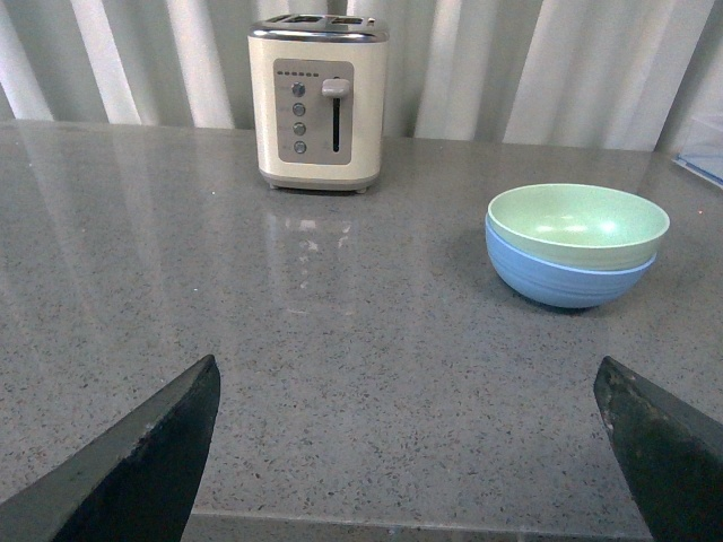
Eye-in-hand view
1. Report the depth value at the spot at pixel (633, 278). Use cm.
32.9 centimetres.
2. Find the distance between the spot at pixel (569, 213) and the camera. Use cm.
42.3 centimetres.
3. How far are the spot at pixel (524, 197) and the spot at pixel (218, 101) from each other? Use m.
0.570 metres.
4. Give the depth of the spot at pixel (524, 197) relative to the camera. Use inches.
16.3 inches.
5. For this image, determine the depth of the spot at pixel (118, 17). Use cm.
69.7 centimetres.
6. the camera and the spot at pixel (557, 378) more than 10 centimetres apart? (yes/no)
Yes.
